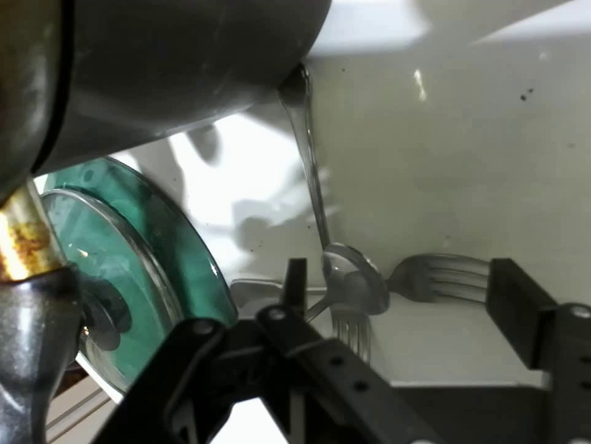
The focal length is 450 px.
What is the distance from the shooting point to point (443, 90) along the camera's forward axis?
17.4cm

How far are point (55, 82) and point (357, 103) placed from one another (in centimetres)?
12.9

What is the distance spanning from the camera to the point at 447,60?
0.170 meters

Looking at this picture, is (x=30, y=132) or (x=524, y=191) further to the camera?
(x=524, y=191)

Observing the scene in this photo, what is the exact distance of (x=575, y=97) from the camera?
14.9 centimetres

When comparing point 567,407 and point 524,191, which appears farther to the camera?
point 524,191

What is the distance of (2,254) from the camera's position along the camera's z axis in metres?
0.120

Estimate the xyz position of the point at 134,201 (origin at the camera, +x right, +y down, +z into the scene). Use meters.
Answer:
(-0.109, -0.014, 0.312)

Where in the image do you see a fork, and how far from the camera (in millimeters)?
[442,277], 202 millimeters

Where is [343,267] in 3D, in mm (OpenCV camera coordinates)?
(25, 23, 230)

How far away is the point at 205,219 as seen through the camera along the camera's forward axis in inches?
11.50

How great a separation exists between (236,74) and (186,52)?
0.031 metres

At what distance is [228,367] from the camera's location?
4.43 inches

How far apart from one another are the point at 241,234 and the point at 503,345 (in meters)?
0.156

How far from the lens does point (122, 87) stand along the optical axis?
0.120 m

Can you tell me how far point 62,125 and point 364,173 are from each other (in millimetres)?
130

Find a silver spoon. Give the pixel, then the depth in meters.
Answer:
(354, 281), 0.229 meters

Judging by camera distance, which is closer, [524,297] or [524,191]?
[524,297]

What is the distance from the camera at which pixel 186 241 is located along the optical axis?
0.988ft
